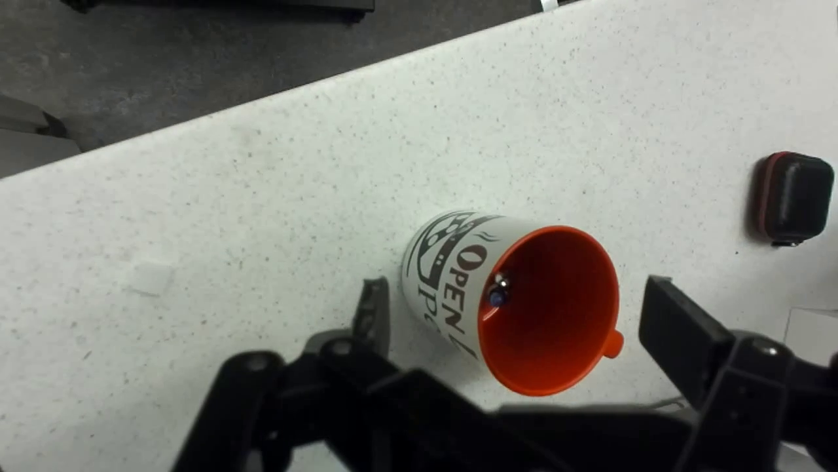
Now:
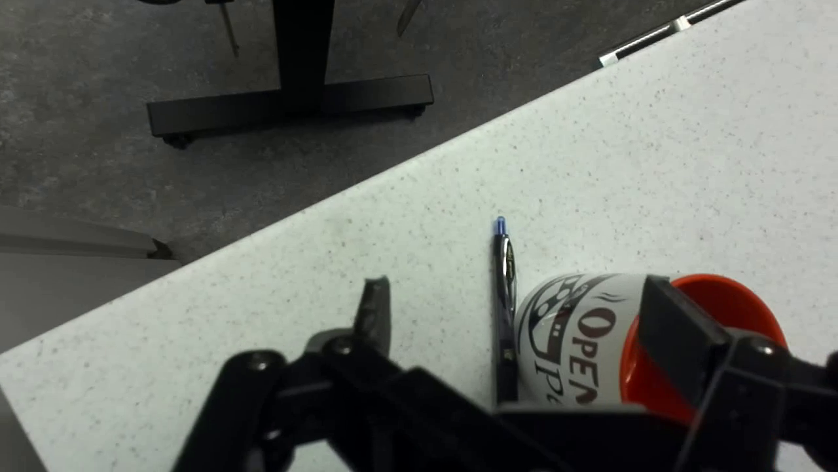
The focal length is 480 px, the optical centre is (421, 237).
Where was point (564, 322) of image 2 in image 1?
[447, 254]
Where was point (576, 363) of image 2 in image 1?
[449, 290]
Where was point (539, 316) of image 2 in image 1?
[429, 245]
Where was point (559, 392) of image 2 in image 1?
[433, 313]
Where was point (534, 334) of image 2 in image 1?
[421, 261]
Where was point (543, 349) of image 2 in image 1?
[426, 274]
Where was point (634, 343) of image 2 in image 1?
[496, 278]
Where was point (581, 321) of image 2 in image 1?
[460, 254]
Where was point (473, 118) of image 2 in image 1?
[413, 36]
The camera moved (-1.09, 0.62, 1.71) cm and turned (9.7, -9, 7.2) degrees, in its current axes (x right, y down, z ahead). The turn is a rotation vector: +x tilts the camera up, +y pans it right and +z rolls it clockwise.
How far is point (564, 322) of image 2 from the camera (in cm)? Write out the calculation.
Match in image 1: (447, 254)
Lens distortion: small
Corrected for the turn = (447, 254) rotated by (-9.7, 9, -7.2) degrees = (533, 329)
Parallax in x = 533 - 564 = -31 px
Pixels from centre = 533 - 421 = 112 px
Depth = (focal length × move right - pixels from centre × move ahead) / parallax = (480 × (-1.09) - 112 × 1.71) / (-31) = (-523.2 - 191.52) / (-31) = -714.72 / (-31) = 23.1 cm
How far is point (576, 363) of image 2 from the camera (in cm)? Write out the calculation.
Match in image 1: (449, 290)
Lens distortion: small
Corrected for the turn = (449, 290) rotated by (-9.7, 9, -7.2) degrees = (540, 368)
Parallax in x = 540 - 576 = -36 px
Pixels from centre = 540 - 421 = 119 px
Depth = (focal length × move right - pixels from centre × move ahead) / parallax = (480 × (-1.09) - 119 × 1.71) / (-36) = (-523.2 - 203.49) / (-36) = -726.69 / (-36) = 20.2 cm
